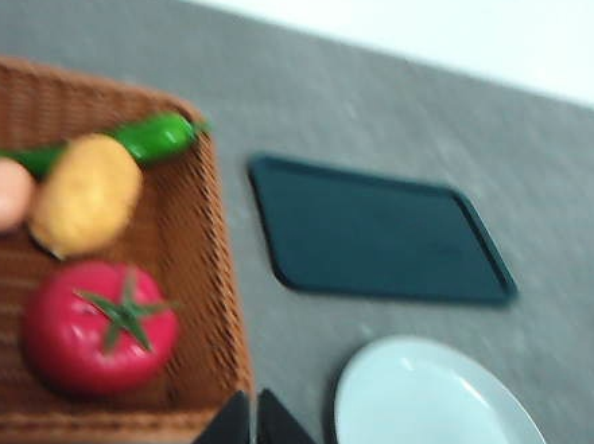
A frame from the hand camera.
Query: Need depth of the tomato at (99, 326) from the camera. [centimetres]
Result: Looks like 31.5 centimetres.
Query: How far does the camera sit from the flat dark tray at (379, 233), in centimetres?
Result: Maybe 60.3 centimetres.
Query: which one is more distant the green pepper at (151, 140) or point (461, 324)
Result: I think point (461, 324).
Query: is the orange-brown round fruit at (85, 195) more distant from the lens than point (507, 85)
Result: no
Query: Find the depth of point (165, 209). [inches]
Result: Estimated at 18.5 inches.
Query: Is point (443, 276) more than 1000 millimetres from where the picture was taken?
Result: no
